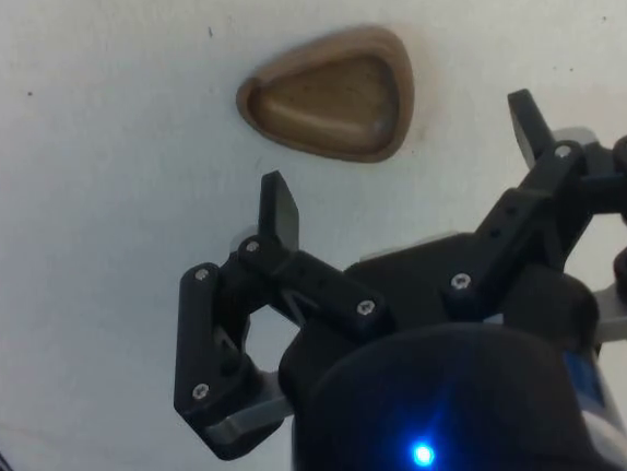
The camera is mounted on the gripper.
Question: Distance of the spot at x=375, y=22 from camera < 50cm?
Answer: Yep

Question: Find the depth of the spot at x=453, y=228. Report lengths in cm.
Answer: About 43.4cm

Question: What distance is there between the spot at x=165, y=120 and the spot at x=543, y=43 in cm?
Answer: About 21.5cm

Question: how far between the spot at x=602, y=68 and the spot at x=205, y=228
Report lengths in cm.
Answer: About 25.7cm

